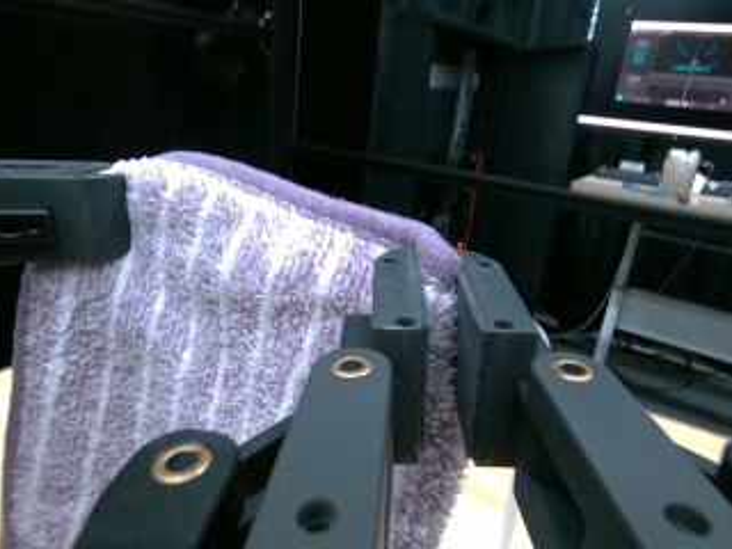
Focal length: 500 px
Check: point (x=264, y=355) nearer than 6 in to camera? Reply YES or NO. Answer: YES.
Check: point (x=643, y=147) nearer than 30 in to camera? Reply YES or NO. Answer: NO.
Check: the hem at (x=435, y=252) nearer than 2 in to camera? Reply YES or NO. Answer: NO.
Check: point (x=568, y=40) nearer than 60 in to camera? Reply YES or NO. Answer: NO.
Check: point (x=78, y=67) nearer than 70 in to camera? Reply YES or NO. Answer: YES.
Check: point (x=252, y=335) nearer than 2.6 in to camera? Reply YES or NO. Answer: NO.
